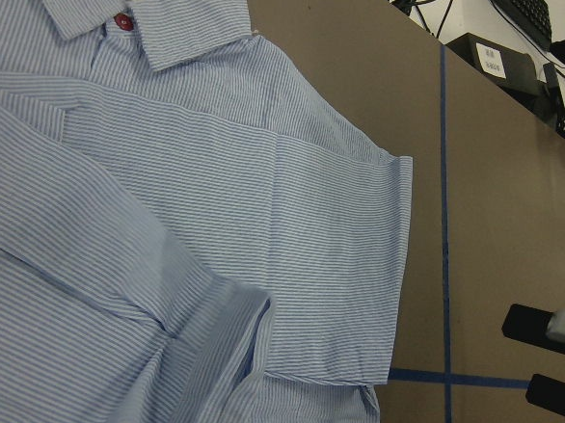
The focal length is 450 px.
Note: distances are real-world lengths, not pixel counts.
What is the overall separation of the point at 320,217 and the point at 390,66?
0.763 ft

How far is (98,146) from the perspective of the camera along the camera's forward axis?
0.280 meters

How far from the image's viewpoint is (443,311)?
484mm

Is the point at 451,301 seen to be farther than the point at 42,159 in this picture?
Yes

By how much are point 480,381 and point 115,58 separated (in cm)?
48.4

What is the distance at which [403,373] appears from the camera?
422mm

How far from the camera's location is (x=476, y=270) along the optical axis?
543mm

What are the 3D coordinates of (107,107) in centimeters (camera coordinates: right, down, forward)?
(-11.3, -6.8, 28.8)

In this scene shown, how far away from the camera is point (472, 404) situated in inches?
18.96

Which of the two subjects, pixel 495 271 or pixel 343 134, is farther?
pixel 495 271

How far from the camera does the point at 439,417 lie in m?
0.442

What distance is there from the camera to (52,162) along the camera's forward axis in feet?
0.848

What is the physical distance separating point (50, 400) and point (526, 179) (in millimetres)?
689

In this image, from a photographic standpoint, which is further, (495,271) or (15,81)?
(495,271)

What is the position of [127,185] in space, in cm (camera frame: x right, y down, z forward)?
(-9.9, -1.7, 28.6)

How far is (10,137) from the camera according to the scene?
0.806 ft

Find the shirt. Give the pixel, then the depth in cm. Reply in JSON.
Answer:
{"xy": [253, 218], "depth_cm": 34.4}

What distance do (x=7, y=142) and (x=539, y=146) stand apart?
0.767m
